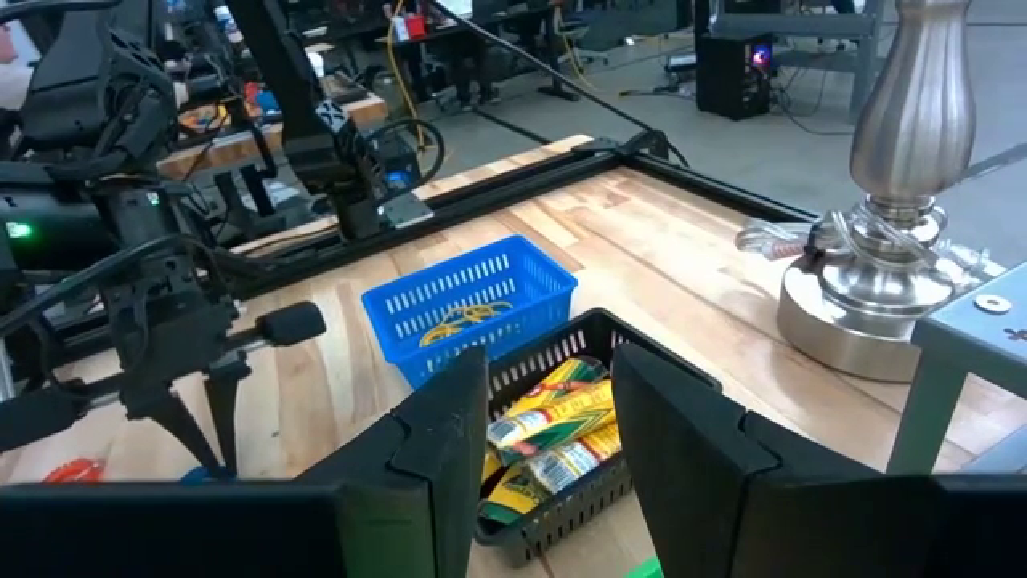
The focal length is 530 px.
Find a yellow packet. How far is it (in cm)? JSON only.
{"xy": [519, 495], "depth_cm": 29.2}
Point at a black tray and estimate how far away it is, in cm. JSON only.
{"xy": [594, 331], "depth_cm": 36.7}
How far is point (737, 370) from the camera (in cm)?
36.9
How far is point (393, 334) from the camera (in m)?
0.461
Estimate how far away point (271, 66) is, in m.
0.511
